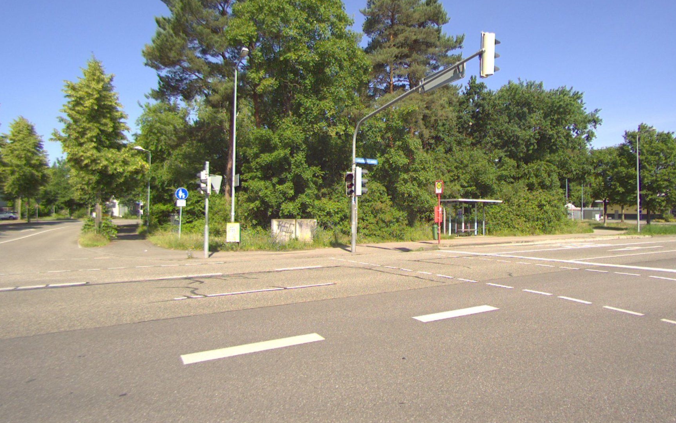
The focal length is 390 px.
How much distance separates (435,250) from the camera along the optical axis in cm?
1523

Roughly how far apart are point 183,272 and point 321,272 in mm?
3433

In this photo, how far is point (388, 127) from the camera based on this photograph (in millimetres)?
23837

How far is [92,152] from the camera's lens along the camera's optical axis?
71.6 ft

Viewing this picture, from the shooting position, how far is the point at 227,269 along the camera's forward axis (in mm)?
10325

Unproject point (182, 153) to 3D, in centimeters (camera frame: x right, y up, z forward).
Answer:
(-1133, 405, 2819)

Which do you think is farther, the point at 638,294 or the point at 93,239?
the point at 93,239

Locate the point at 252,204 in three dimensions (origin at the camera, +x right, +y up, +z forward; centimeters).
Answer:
(-448, 33, 2024)

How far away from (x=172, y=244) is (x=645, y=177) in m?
40.2

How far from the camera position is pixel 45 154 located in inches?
1953

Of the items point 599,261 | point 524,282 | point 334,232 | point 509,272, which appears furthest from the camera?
point 334,232

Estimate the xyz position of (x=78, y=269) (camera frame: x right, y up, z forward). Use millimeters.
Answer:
(-7110, -1521, 10707)

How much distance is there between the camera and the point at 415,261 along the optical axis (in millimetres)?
11475

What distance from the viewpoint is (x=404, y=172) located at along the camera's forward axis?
2350cm

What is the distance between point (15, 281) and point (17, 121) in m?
62.3

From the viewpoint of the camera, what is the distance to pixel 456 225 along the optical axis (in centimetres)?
2839

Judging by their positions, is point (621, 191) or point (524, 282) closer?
point (524, 282)

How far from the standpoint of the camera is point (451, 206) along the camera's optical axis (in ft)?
93.8

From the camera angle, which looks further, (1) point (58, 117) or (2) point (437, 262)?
(1) point (58, 117)

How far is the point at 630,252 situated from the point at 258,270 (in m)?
12.7

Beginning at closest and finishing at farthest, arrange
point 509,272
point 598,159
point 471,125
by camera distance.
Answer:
1. point 509,272
2. point 471,125
3. point 598,159

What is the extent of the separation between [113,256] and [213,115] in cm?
2181

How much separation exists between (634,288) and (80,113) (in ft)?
92.0
